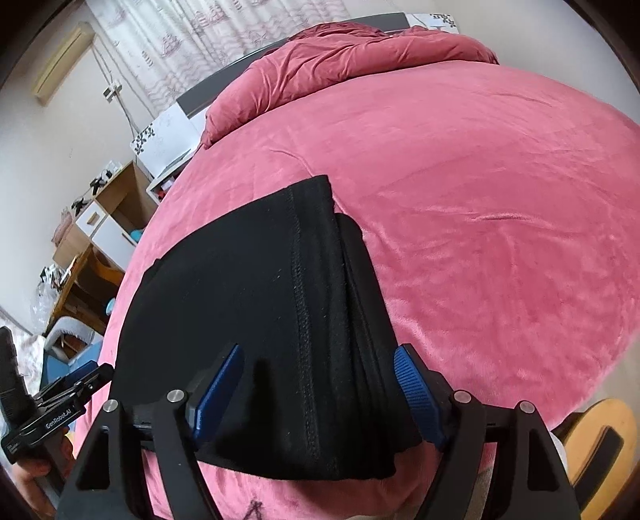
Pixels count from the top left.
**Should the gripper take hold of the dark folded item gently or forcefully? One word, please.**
Gently

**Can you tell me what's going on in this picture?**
Black gripper fingers with blue pads are held over a folded dark cloth item lying on a pink-covered bed, with a desk and a curtained window in the background.

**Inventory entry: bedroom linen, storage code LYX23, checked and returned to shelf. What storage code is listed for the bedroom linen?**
The storage code listed is LYX23.

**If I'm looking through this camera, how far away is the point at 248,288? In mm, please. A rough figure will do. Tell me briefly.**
Somewhere near 165 millimeters.

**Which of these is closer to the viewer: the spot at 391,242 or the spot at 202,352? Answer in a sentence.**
The spot at 202,352 is closer.

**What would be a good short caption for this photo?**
Folded black fabric on a bed

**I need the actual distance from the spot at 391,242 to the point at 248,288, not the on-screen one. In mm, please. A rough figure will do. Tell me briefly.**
Around 131 millimeters, point to point.

